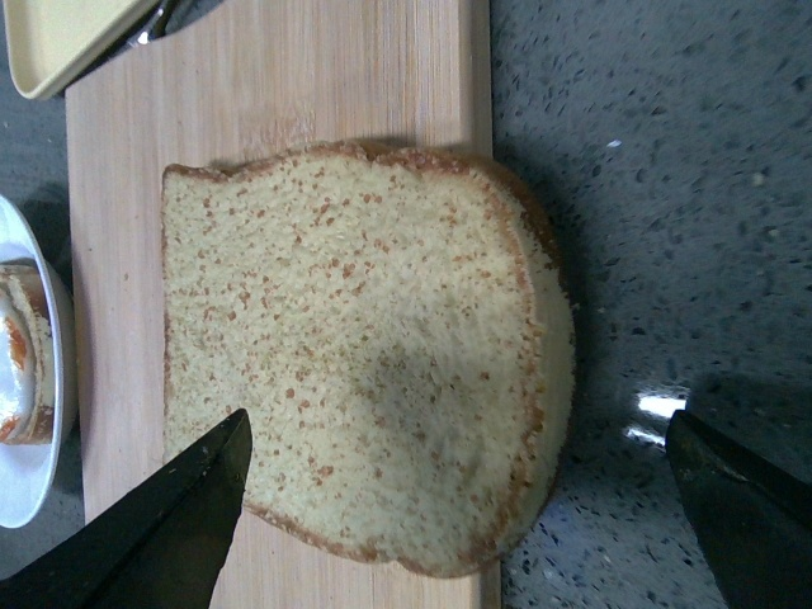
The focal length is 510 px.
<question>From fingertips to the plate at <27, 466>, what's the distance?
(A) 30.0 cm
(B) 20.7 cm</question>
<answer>(A)</answer>
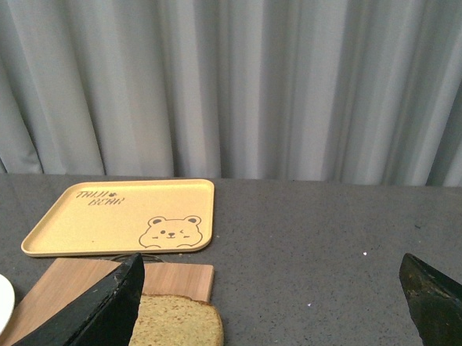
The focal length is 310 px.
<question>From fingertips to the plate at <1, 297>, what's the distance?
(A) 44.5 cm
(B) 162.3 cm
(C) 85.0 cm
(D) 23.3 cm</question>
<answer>(A)</answer>
